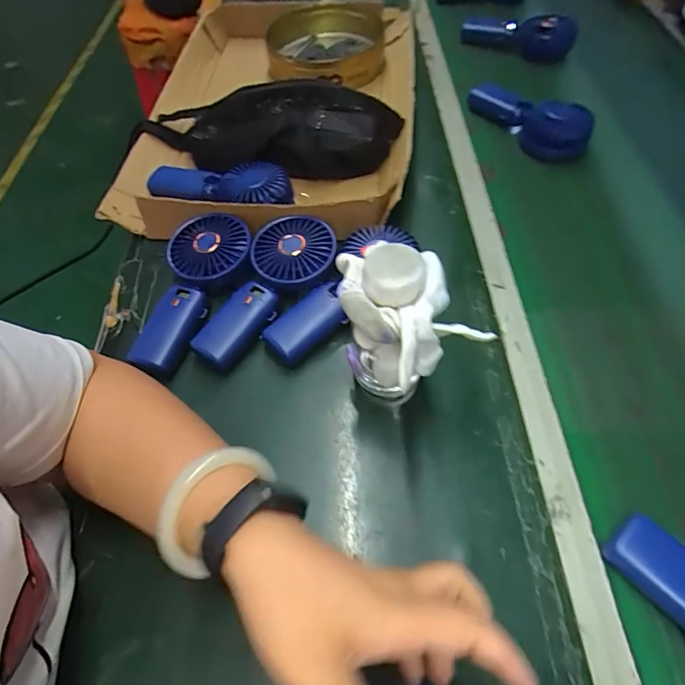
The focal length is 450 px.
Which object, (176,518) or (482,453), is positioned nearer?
(176,518)

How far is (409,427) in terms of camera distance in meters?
0.407

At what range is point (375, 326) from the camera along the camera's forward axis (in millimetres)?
301

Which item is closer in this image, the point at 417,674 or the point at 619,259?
the point at 417,674

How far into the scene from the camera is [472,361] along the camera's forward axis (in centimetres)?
41.7

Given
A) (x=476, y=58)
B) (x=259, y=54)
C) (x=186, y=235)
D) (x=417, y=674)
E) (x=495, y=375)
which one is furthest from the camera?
(x=476, y=58)

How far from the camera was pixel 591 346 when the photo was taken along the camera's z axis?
0.445 metres

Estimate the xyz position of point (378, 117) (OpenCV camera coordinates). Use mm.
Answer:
(44, -274, 542)

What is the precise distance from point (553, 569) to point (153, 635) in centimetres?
28.8

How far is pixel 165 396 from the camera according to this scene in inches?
12.73

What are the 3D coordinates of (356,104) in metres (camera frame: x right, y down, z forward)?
(0.017, -0.279, 0.520)

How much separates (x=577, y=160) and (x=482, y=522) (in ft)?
1.572

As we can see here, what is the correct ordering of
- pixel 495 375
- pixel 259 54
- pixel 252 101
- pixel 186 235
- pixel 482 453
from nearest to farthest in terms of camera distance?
pixel 482 453, pixel 495 375, pixel 186 235, pixel 252 101, pixel 259 54

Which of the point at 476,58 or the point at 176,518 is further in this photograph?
the point at 476,58

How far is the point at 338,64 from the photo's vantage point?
61.9cm

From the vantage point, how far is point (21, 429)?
266mm

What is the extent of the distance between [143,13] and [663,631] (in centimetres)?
142.7

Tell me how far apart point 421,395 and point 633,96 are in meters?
0.755

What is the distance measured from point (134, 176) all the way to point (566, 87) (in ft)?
2.380

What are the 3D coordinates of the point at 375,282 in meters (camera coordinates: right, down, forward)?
(0.022, -0.040, 0.296)

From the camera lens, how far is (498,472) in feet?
1.213

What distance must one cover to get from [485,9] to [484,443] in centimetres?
78.6

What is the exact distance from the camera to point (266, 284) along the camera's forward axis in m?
0.441
